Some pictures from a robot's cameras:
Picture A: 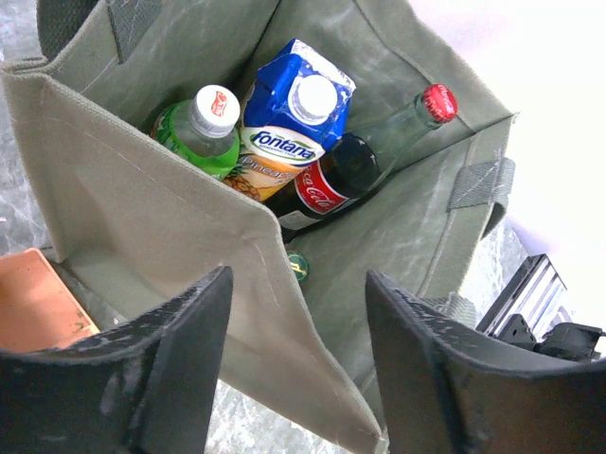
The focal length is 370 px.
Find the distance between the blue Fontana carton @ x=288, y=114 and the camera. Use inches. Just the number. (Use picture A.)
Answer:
10.3
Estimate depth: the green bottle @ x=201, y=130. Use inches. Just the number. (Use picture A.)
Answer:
9.4
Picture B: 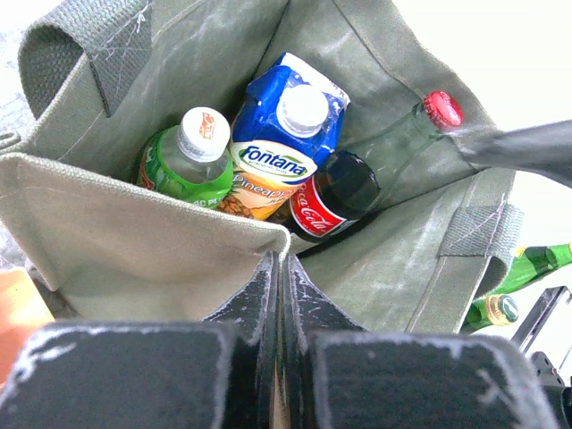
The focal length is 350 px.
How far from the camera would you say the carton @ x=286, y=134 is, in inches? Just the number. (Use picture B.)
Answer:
9.2
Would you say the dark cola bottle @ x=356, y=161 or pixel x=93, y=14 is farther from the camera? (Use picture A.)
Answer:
dark cola bottle @ x=356, y=161
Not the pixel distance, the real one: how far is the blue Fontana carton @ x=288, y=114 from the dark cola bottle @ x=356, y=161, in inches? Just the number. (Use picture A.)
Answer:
3.2
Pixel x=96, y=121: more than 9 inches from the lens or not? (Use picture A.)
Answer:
Nope.
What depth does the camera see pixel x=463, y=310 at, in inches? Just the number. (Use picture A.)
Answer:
7.3
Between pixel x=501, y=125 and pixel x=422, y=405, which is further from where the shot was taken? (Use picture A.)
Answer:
pixel x=501, y=125
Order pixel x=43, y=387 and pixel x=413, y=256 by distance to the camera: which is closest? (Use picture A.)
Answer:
pixel x=43, y=387
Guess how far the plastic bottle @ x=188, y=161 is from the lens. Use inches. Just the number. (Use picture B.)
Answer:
8.6
